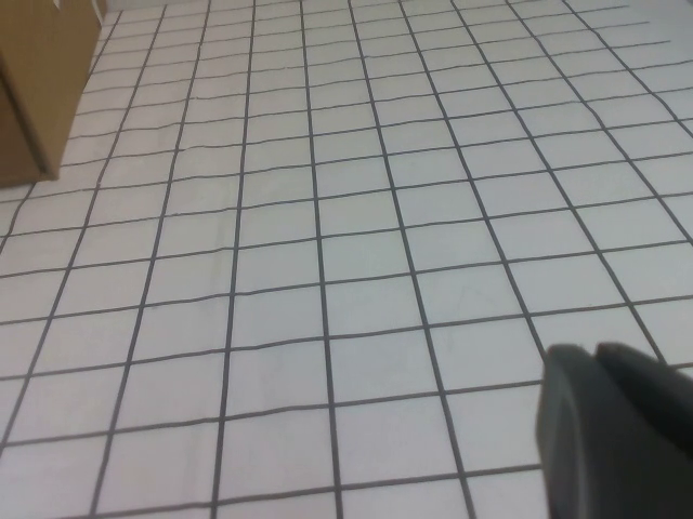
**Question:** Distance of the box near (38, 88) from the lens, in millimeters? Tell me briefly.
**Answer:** The camera sees the box near (38, 88) at a depth of 447 millimeters.

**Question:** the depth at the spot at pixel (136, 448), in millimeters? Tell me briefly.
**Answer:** The estimated depth of the spot at pixel (136, 448) from the camera is 276 millimeters.

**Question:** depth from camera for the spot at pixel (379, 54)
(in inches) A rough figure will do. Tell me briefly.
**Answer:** The distance from the camera to the spot at pixel (379, 54) is 22 inches.

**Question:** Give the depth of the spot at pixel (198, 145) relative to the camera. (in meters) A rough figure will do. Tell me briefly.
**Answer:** The distance from the camera to the spot at pixel (198, 145) is 0.47 meters.

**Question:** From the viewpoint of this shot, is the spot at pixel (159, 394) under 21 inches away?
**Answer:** yes

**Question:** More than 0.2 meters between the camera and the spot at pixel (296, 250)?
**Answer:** yes

